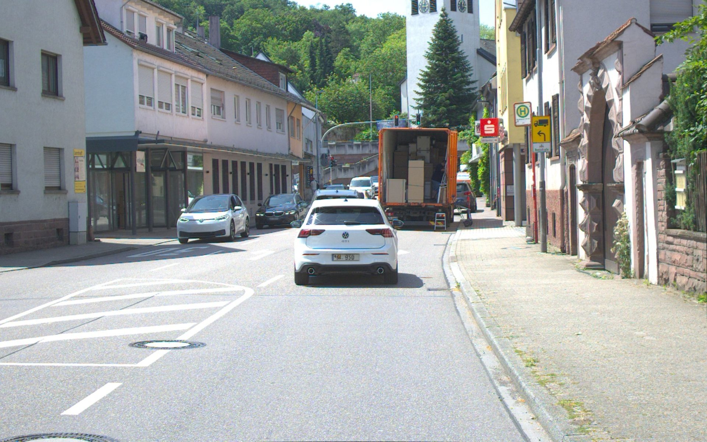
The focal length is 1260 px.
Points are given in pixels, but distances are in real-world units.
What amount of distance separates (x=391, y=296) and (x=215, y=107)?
3802 cm

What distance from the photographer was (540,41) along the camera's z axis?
3821 cm

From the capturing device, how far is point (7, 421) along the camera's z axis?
27.8 feet

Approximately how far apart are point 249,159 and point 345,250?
43.2m

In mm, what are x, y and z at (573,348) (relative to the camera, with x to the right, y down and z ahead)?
(2057, 1217, 11671)

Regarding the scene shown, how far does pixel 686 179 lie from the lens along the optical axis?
56.5 ft

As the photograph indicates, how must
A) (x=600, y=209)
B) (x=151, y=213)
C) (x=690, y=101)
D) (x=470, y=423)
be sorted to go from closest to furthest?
(x=470, y=423)
(x=690, y=101)
(x=600, y=209)
(x=151, y=213)

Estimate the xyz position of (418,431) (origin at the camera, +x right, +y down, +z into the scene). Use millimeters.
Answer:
(445, 1400, 8288)

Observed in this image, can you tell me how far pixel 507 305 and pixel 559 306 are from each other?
652 millimetres

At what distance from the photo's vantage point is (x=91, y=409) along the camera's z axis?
9.13 metres

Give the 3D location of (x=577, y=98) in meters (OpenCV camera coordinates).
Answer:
(5.07, -2.62, 28.19)

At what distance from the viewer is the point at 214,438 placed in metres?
8.18

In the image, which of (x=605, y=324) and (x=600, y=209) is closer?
(x=605, y=324)

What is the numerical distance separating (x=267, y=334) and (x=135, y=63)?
1344 inches

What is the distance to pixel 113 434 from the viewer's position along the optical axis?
26.7 feet

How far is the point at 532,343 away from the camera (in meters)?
12.1

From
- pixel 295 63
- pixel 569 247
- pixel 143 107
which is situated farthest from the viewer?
pixel 295 63

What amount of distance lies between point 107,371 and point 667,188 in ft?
31.8

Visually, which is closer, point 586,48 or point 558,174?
point 586,48

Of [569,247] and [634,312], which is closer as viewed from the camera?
[634,312]

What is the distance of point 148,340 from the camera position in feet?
43.6

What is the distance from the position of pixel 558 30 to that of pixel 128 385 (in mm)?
23093

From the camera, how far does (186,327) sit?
1452cm
